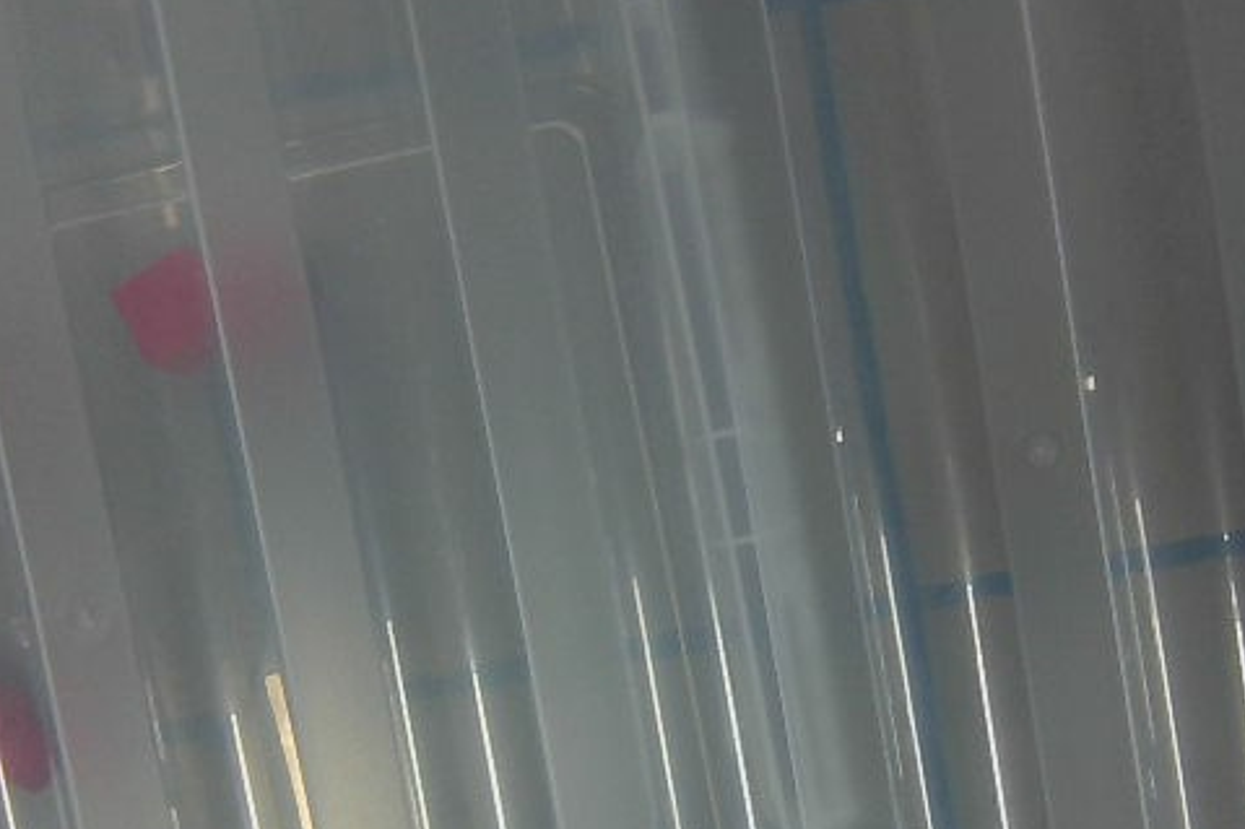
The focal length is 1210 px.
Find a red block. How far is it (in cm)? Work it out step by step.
Pixel: (167, 307)
Endpoints: (150, 266), (201, 368)
Size in pixels = √((201 − 150)² + (368 − 266)²) = 114 px
Real size ≈ 4.4 cm
Depth = focal length × real size / size in pixels = 1210 × 4.4 / 114 = 46.7 cm
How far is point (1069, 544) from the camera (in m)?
0.482
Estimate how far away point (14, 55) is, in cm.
46.1
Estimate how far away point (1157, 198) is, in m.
0.473
